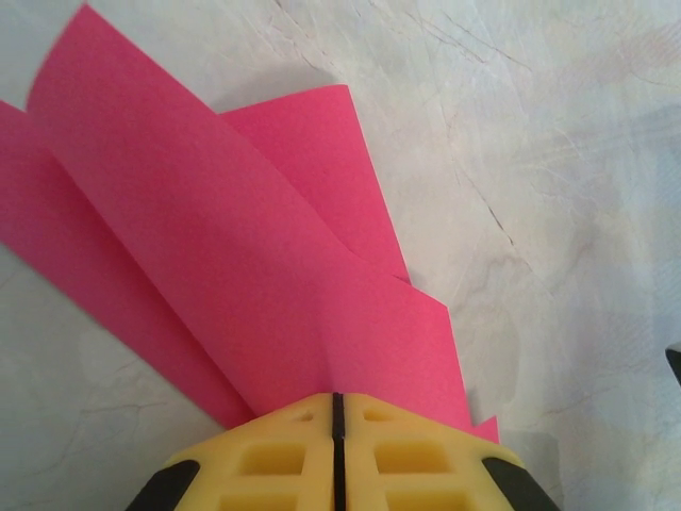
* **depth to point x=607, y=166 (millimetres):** 188
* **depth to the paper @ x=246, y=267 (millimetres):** 82
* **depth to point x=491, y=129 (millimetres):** 137
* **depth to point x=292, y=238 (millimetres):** 88
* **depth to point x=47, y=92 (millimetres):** 64
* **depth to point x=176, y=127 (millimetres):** 74
